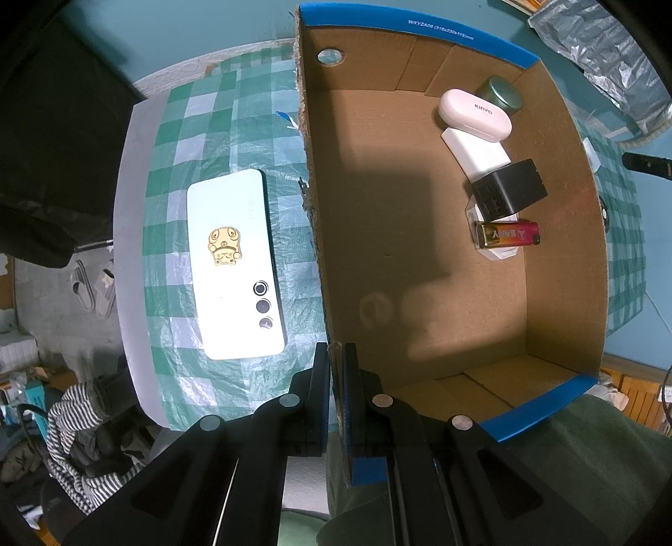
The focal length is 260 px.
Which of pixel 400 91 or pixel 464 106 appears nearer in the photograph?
pixel 464 106

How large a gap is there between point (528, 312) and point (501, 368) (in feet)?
0.24

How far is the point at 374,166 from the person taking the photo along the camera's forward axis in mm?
214

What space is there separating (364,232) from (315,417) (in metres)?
0.17

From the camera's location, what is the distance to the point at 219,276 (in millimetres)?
207

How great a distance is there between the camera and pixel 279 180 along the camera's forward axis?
0.21m

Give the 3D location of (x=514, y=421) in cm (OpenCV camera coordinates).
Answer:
(12.1, 9.3, 12.2)

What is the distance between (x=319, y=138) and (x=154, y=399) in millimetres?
317

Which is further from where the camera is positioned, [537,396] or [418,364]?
[418,364]

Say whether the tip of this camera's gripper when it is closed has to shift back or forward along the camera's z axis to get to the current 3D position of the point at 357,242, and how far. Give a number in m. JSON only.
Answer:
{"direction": "forward", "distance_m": 0.084}

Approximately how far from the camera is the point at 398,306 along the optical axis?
0.22m

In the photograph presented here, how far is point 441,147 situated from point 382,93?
84mm

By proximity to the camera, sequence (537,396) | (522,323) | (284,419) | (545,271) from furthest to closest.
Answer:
1. (522,323)
2. (545,271)
3. (537,396)
4. (284,419)

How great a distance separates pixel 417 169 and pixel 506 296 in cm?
15.8

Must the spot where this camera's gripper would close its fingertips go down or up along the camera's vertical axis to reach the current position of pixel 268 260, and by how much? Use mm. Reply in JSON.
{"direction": "up", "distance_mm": 53}

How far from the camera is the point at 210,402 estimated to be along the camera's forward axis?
212mm

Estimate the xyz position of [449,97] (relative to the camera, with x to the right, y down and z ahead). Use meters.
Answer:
(0.099, -0.159, 0.162)

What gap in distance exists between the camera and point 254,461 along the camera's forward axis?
5.1 cm

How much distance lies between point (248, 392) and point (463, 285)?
22.4 cm

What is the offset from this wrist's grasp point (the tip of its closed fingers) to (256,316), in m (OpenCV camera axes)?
(-0.065, -0.006, 0.079)

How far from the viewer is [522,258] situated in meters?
0.23

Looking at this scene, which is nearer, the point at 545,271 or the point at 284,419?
the point at 284,419

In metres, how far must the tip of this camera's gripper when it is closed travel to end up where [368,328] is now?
0.09

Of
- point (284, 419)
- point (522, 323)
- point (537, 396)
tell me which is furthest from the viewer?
point (522, 323)

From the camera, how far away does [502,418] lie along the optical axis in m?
0.13

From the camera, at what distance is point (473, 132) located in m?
0.18

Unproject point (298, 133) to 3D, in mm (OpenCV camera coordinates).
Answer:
(-32, -138, 210)
